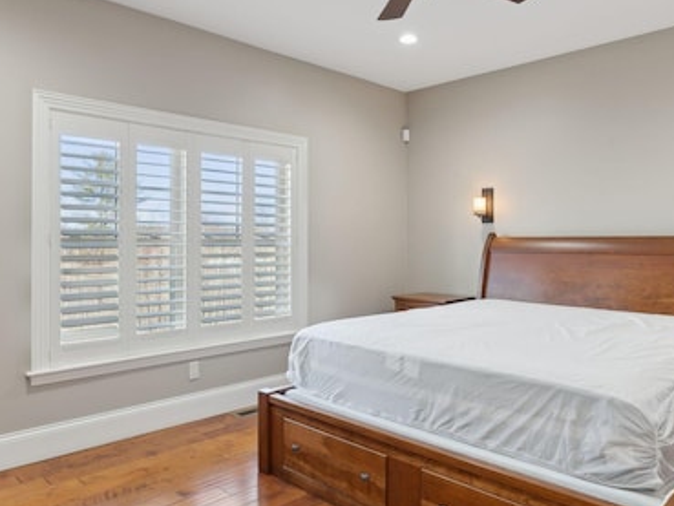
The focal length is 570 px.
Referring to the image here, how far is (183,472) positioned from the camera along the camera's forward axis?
3.36 m

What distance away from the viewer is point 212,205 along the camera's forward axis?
4.31 m

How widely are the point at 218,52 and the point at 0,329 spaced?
93.7 inches

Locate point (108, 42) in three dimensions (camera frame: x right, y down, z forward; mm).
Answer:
(-1476, -1373, 3799)

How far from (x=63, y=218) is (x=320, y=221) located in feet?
6.84

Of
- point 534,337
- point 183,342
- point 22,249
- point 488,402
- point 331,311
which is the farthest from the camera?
point 331,311

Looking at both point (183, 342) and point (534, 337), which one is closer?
point (534, 337)

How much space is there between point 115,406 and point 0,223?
1.36 m

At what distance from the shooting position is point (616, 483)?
189cm

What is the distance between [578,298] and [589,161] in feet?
3.67

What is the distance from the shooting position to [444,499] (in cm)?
232

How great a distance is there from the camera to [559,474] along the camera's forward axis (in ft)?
6.65

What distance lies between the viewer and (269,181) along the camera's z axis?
4672 mm

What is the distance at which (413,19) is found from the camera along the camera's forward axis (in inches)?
154

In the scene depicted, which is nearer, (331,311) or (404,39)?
(404,39)

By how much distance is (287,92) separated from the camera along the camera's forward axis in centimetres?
478

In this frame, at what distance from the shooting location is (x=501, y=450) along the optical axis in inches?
86.8

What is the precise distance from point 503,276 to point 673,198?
1.43 m

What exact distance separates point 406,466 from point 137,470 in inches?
69.1

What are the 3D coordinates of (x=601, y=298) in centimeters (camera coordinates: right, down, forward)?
(196, 34, 410)

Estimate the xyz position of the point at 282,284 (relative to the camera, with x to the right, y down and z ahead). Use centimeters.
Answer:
(-44, 25, 480)

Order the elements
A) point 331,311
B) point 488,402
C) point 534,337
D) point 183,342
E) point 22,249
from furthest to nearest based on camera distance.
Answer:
1. point 331,311
2. point 183,342
3. point 22,249
4. point 534,337
5. point 488,402

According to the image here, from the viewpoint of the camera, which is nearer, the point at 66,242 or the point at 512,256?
the point at 66,242
